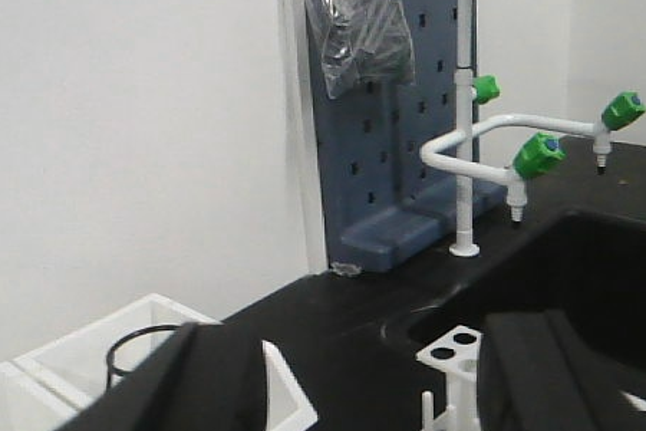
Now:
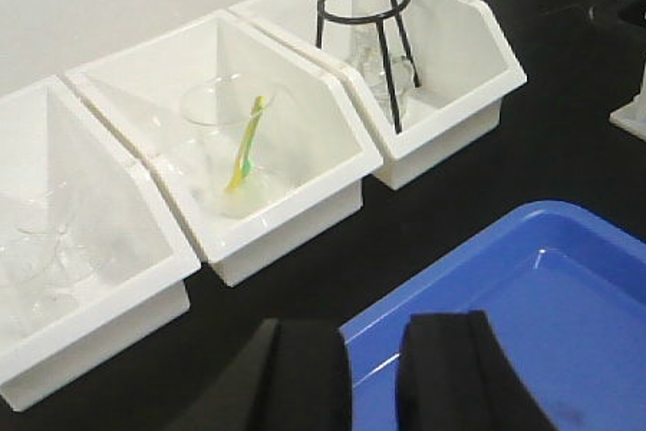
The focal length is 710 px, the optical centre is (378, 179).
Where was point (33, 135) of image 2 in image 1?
out of view
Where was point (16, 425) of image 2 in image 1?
out of view
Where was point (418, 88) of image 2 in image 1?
hidden
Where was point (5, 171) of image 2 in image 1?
out of view
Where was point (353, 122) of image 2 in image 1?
out of view
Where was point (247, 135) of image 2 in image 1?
out of view
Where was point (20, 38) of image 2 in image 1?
out of view
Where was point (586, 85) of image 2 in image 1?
[379, 413]
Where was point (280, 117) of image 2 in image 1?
out of view
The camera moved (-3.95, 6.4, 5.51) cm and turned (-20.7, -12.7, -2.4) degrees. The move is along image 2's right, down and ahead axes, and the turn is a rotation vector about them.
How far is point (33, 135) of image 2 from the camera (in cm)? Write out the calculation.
In image 1: out of view, so can't triangulate
Estimated depth ≈ 59.6 cm
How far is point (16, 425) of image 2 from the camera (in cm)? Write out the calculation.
In image 1: out of view, so can't triangulate
Estimated depth ≈ 46.3 cm
